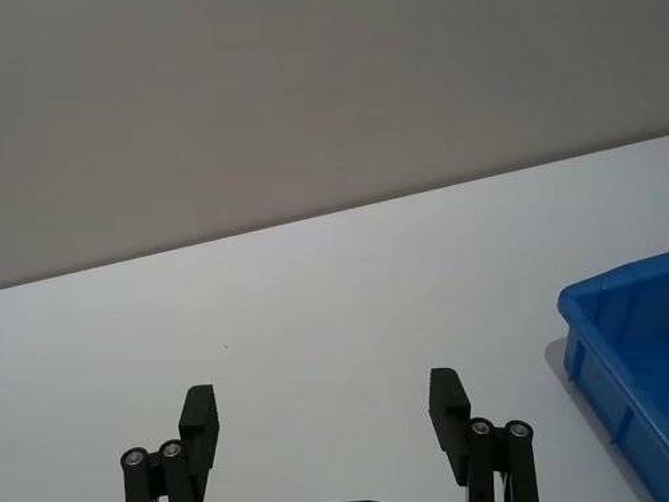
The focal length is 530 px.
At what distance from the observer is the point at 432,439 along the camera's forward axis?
363 millimetres

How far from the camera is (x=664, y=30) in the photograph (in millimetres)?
472

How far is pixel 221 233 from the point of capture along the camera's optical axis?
0.534 m

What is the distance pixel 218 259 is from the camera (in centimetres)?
50.9

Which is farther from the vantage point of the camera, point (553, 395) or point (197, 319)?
point (197, 319)

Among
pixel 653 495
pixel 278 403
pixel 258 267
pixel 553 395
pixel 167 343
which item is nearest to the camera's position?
pixel 653 495

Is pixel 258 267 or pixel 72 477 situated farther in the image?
pixel 258 267

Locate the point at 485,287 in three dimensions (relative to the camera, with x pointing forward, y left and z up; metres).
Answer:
(0.445, -0.124, -0.029)

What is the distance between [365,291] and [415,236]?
3.03 inches

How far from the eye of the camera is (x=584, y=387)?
363 mm

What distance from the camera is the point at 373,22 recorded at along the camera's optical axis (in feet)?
1.368

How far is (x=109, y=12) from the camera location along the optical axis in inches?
14.68

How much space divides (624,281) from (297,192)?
0.952 feet

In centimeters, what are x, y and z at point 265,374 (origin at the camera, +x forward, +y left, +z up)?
(41.6, 5.4, -9.6)

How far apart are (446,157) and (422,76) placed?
0.307 ft

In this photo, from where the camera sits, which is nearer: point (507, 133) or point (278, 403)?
point (278, 403)

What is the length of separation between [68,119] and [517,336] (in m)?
0.398

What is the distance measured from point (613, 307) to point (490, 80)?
22.9 cm

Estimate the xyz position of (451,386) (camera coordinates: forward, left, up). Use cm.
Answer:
(17.3, -3.7, -4.3)

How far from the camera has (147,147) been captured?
17.85 inches

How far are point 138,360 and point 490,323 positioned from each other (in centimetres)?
28.7

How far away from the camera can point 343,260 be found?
487mm

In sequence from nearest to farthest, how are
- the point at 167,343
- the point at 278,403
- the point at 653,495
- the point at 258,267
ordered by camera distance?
the point at 653,495 → the point at 278,403 → the point at 167,343 → the point at 258,267
